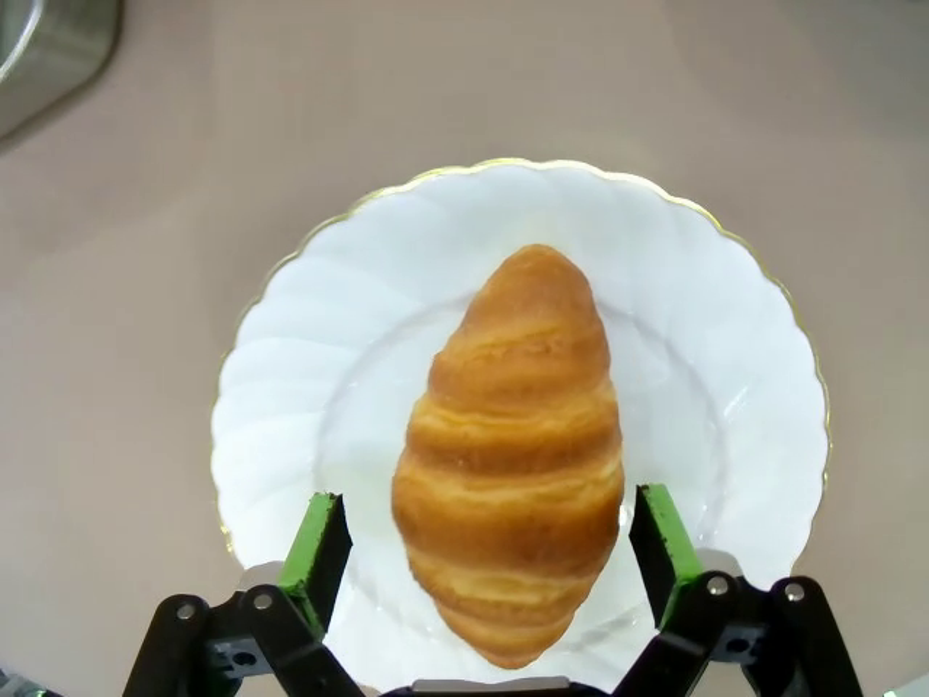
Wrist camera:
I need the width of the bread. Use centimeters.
6.4
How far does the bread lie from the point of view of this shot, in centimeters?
13.3
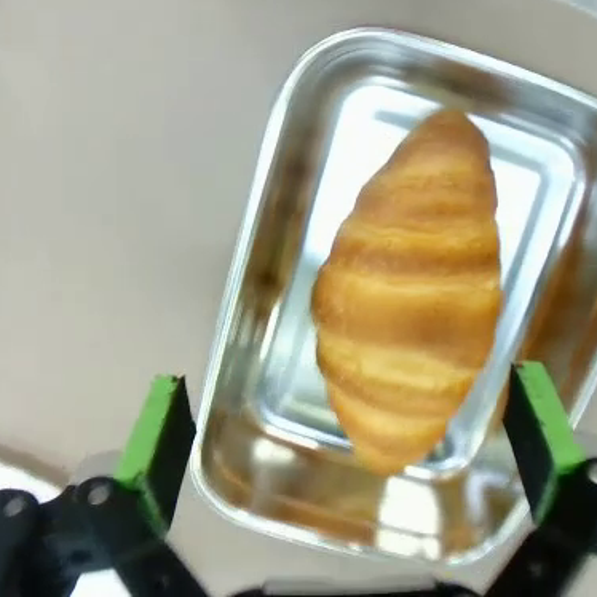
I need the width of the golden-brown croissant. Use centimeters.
6.3
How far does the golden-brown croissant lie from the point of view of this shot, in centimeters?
18.6
